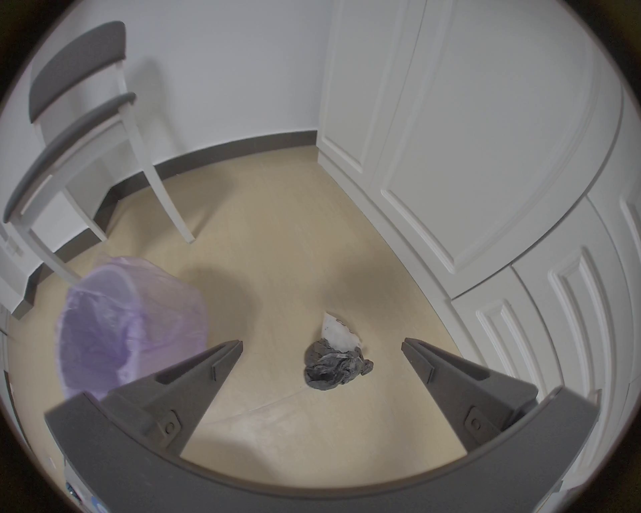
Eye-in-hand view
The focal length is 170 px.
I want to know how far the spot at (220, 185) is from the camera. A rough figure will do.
About 63 cm from the camera.
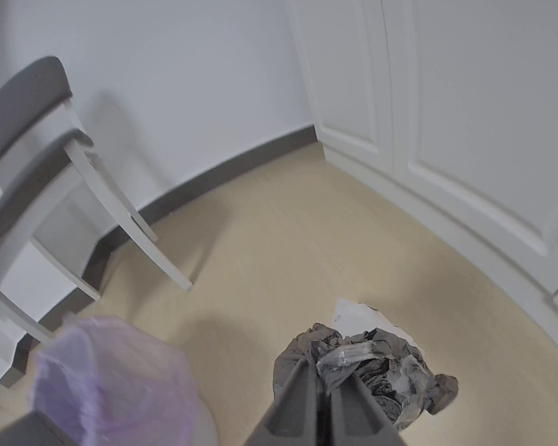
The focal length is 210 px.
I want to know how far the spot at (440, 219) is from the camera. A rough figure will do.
About 35 cm from the camera.
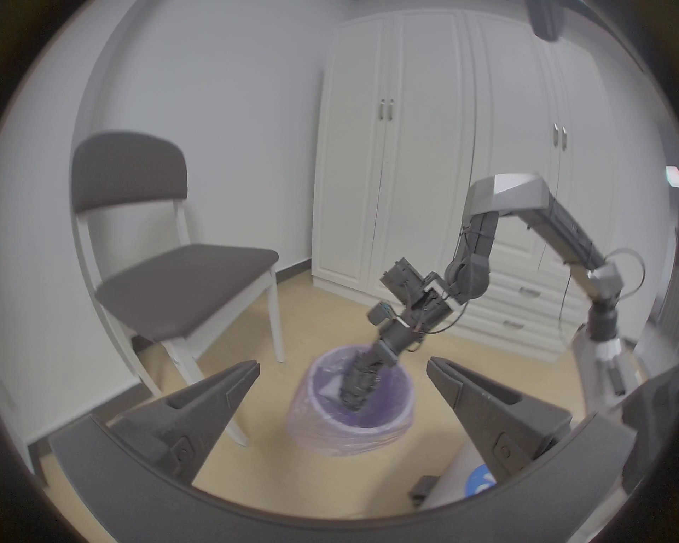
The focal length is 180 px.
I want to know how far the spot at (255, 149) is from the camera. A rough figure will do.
About 80 cm from the camera.
